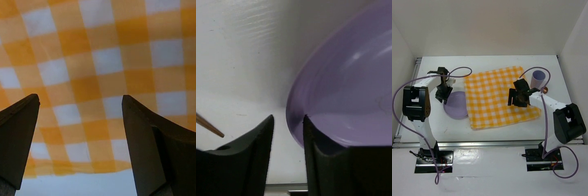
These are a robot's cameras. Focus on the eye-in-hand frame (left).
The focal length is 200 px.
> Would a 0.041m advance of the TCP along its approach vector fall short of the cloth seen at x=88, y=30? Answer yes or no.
yes
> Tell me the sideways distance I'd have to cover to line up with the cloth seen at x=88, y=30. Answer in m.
0.006 right
